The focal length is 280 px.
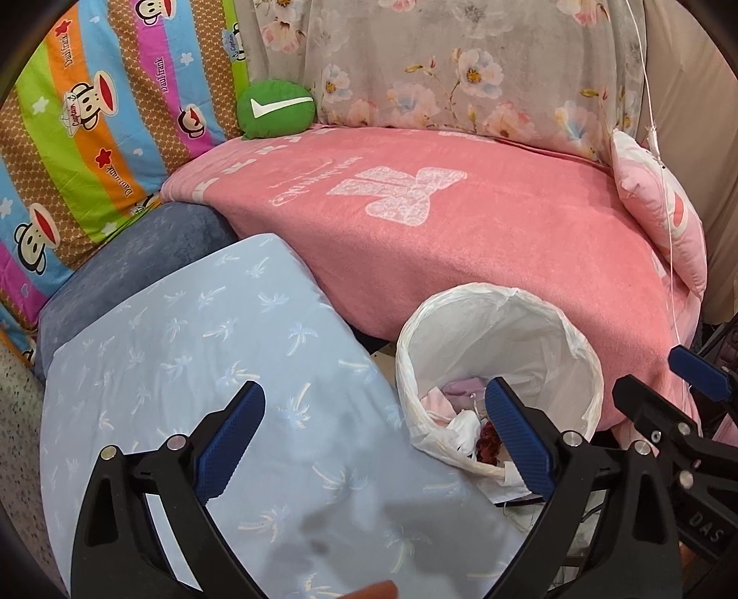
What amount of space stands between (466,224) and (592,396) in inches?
12.30

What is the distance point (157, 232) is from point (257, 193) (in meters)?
0.384

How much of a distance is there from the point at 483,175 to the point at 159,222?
942 mm

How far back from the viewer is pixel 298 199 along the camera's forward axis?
0.514m

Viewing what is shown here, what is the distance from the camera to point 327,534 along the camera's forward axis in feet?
0.596

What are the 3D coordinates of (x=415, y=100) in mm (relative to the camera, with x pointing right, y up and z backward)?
(140, 708, -812)

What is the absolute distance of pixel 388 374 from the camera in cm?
56.0

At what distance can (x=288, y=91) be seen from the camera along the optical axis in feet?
3.093

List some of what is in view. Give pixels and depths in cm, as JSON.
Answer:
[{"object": "bin", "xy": [531, 341], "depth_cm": 36.6}, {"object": "light-blue pillow", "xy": [208, 351], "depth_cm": 32.7}]

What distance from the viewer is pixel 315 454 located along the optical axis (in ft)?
0.781

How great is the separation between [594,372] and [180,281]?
0.657 meters

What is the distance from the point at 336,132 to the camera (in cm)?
93.9

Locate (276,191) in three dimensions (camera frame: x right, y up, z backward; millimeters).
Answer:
(-214, 236, -554)

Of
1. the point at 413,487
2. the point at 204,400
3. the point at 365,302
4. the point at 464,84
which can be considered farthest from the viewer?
the point at 464,84

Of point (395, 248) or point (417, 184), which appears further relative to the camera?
point (417, 184)

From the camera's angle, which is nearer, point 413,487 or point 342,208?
point 413,487

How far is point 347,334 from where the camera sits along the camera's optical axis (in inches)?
13.48

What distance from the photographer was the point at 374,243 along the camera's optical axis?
0.433 meters
